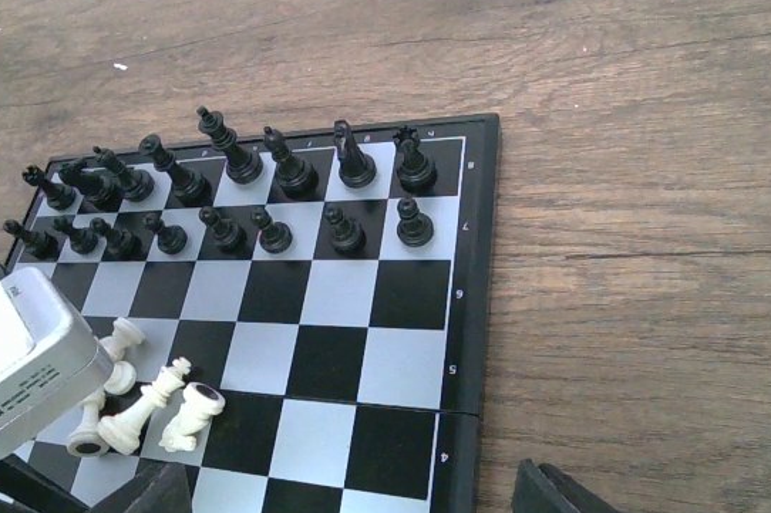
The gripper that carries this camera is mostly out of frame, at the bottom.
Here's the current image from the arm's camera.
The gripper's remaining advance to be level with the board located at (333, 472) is 9.1 cm.
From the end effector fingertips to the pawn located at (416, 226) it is 15.5 cm.
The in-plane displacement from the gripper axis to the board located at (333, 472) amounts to 0.6 cm left and 7.8 cm down.
